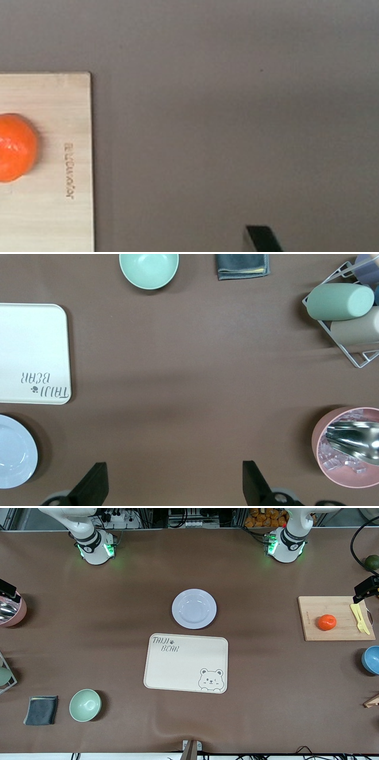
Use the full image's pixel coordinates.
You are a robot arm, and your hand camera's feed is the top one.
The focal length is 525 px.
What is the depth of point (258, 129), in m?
0.627
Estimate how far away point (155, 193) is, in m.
0.642
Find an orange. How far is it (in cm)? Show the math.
Location: (6, 147)
Edge pixels: (4, 113), (4, 182)
Size in the image = 182 - 113 = 69 px
Real size ≈ 7.6 cm
Depth = focal length × real size / size in the image = 525 × 7.6 / 69 = 57.8 cm
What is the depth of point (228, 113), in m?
0.625
